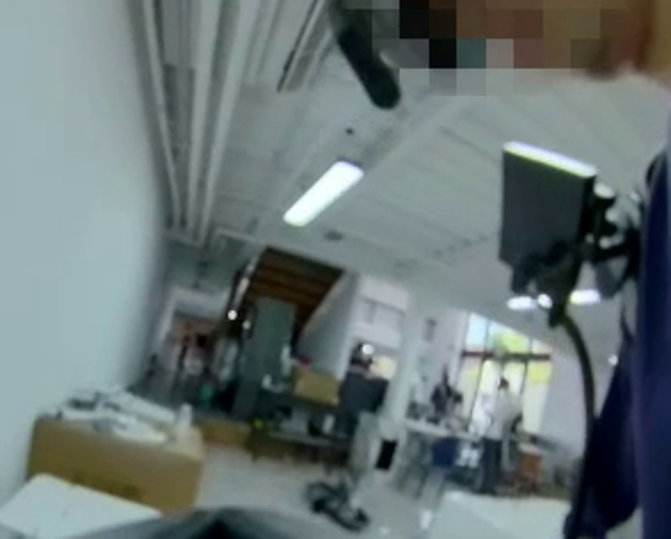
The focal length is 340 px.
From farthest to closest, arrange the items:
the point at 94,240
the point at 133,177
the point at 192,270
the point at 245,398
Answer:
the point at 192,270 > the point at 245,398 > the point at 133,177 > the point at 94,240

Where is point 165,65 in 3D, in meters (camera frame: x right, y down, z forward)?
(-0.841, -1.179, 1.667)

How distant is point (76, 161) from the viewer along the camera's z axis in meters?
1.054

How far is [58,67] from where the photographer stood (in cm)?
76.5

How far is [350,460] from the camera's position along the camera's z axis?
3.744 metres

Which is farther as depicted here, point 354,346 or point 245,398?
point 354,346

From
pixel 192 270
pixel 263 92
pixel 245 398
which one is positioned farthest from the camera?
pixel 192 270

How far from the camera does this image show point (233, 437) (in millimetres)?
3403

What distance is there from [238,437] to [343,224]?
261.8cm

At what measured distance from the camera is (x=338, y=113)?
2.349m

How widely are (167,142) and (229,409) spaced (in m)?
3.005

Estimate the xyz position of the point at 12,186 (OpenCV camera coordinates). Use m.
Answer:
(-0.832, -0.280, 0.668)

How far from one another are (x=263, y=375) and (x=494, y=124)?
124.94 inches

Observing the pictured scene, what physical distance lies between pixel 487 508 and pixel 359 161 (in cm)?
264.3

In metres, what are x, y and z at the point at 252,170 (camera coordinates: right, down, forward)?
(-0.712, -0.918, 3.083)

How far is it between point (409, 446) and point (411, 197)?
2.787m

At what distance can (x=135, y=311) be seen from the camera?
9.195 ft

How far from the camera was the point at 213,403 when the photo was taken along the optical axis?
3.741 metres

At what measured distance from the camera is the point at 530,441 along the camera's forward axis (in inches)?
162.78

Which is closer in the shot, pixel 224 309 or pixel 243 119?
pixel 243 119

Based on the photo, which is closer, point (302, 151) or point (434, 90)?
point (434, 90)

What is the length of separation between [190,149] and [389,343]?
3.247 meters

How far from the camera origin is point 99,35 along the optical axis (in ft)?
3.177
